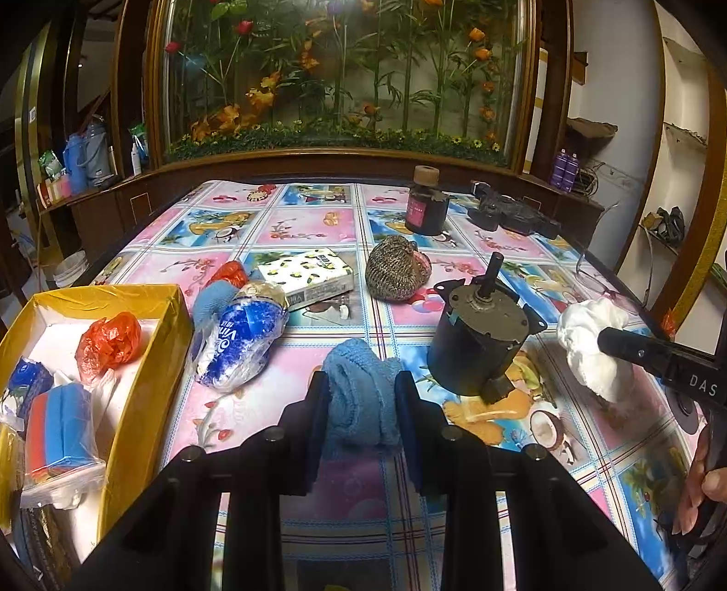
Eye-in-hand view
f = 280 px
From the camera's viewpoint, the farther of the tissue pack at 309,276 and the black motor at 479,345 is the tissue pack.
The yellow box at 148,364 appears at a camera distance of 5.0 inches.
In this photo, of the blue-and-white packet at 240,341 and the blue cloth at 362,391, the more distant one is the blue-and-white packet.
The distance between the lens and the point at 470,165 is 45.7 inches.
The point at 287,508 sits 4.4 inches from the camera.
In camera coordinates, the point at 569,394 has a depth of 6.9 inches.
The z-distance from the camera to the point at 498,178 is 47.2 inches.
